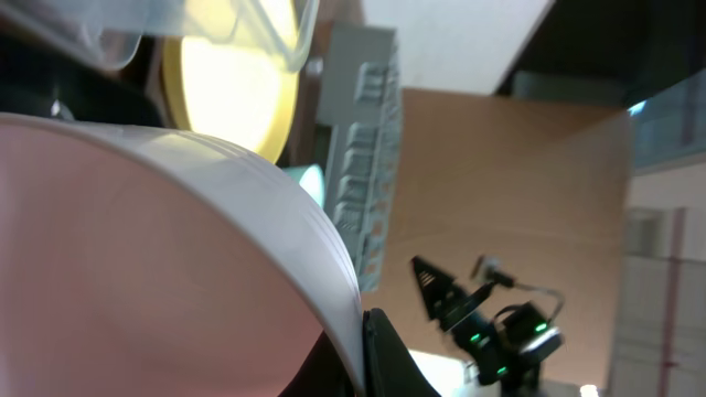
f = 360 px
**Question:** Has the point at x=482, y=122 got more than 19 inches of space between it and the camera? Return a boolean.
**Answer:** true

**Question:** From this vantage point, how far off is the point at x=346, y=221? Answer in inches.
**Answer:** 20.2

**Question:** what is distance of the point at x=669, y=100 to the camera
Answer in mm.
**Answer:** 1752

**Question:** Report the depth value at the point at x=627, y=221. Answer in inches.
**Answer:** 39.9

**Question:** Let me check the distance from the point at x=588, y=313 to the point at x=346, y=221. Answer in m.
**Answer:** 0.892

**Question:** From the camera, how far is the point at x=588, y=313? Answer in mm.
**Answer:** 1013

